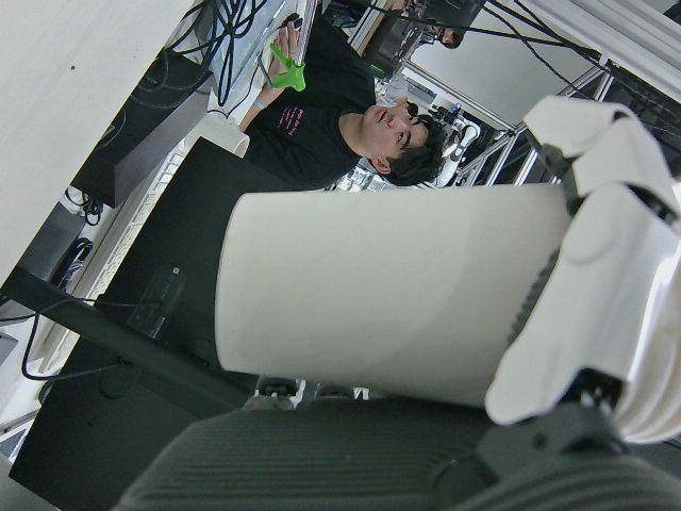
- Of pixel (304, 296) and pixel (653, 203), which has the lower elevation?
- Pixel (304, 296)
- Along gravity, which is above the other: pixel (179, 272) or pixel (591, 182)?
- Pixel (591, 182)
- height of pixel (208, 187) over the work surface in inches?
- 2.6 inches
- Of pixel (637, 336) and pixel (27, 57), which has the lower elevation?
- Pixel (27, 57)
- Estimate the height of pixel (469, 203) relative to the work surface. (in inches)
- 10.7 inches
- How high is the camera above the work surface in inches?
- 9.8 inches
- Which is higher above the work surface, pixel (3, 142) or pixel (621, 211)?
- Pixel (621, 211)
